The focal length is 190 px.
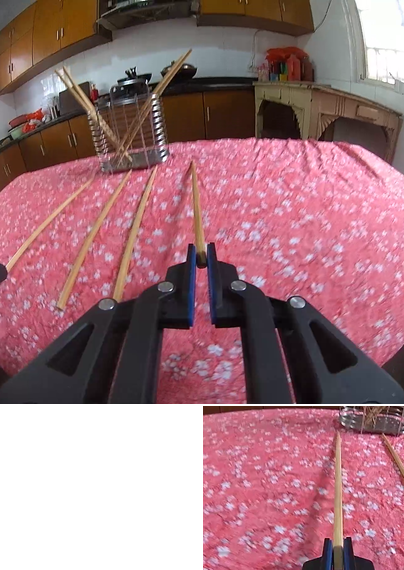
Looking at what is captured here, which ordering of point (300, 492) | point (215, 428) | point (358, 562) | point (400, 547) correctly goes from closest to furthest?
point (358, 562)
point (400, 547)
point (300, 492)
point (215, 428)

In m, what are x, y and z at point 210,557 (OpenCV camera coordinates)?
(-0.080, 0.056, 0.143)

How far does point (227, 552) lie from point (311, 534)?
0.074 m

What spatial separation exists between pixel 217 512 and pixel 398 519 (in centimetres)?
18.1

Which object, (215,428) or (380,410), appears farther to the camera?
(215,428)

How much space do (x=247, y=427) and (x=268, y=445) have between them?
0.101 metres

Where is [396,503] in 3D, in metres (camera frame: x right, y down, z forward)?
(0.098, 0.016, 0.189)

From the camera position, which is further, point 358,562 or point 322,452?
point 322,452

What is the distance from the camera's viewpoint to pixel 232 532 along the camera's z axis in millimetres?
164

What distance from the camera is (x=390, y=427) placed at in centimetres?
32.6

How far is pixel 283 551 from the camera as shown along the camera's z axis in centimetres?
14.8

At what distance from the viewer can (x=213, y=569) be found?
5.27 inches

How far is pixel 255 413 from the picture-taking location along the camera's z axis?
0.422 metres

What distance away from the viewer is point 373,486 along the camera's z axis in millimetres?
212

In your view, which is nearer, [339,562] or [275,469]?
[339,562]

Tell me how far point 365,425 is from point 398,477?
14.2 cm

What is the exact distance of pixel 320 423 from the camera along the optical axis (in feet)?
1.203

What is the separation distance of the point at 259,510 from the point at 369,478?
0.434 ft

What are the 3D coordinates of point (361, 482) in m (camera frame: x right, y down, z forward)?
(0.067, -0.007, 0.218)

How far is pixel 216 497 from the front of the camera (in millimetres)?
201

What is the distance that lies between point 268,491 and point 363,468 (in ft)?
0.400

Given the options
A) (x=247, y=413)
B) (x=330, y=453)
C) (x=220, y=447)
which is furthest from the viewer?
(x=247, y=413)

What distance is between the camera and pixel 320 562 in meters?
0.088
